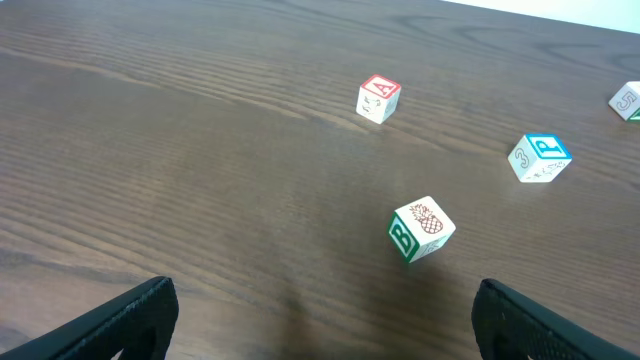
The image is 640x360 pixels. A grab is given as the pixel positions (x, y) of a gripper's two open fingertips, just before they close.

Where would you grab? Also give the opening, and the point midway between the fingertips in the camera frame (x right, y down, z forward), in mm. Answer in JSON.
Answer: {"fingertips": [[355, 94], [399, 118]], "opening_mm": 52, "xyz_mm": [53, -74, 322]}

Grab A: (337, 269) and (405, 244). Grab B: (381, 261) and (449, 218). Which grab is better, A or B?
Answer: B

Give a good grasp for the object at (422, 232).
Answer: [[392, 199], [435, 282]]

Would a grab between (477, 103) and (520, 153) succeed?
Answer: No

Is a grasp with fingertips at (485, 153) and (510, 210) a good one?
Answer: No

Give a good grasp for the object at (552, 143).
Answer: [[501, 143], [544, 191]]

